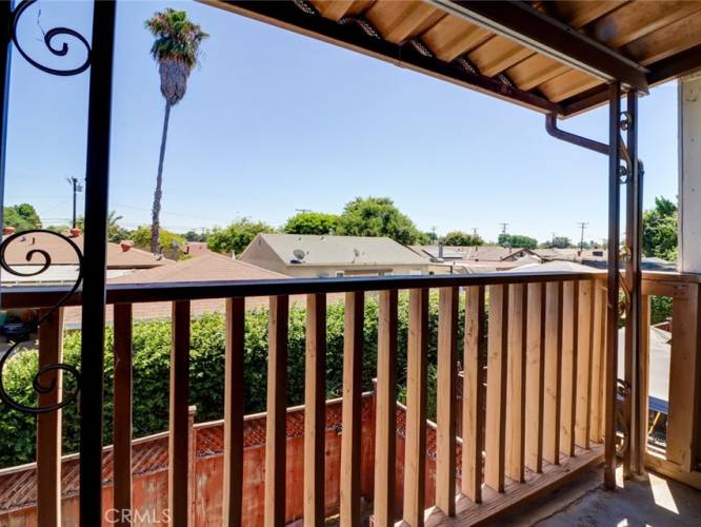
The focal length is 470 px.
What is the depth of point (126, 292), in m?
1.615
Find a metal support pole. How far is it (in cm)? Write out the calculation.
Location: (613, 279)
Edge pixels: (609, 488), (616, 83)
Span in the image = sqrt((616 - 609)^2 + (488 - 83)^2) = 405 px
Physical span ≈ 220.4 cm
Depth = focal length * physical span / span in the image = 470 * 220.4 / 405 = 255.8 cm
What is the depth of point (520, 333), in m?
2.484
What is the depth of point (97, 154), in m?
1.445
